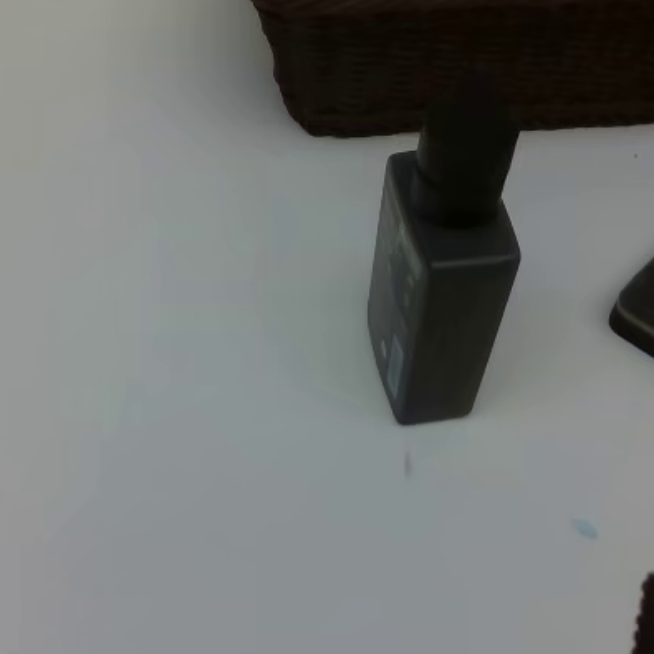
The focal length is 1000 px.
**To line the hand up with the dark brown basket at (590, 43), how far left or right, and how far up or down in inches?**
5.8 right, then 1.2 up

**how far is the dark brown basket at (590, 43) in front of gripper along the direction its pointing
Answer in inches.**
15.1

